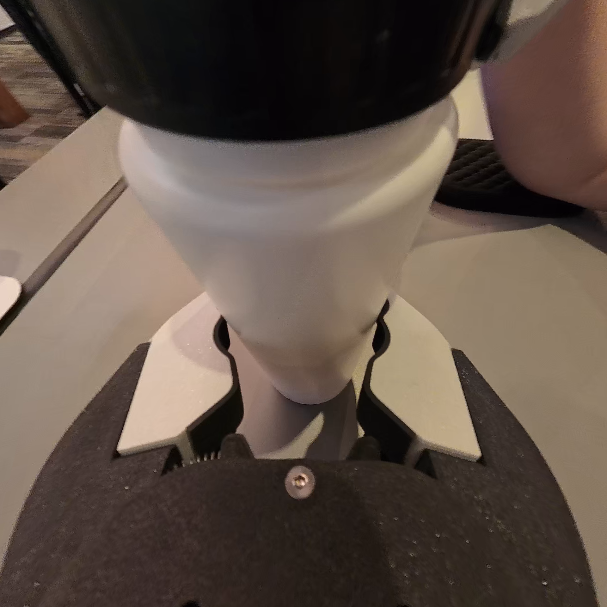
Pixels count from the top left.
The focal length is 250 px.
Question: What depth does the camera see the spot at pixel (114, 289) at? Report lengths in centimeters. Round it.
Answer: Approximately 26 cm.

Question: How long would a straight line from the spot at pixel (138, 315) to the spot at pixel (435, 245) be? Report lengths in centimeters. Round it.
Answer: roughly 31 cm

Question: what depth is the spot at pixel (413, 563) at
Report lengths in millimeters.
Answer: I'd say 40 mm.

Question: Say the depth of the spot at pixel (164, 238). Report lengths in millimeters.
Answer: 295 mm.

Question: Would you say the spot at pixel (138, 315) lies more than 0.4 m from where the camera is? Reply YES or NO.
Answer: NO.

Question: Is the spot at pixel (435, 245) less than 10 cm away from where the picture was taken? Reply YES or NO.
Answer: NO.

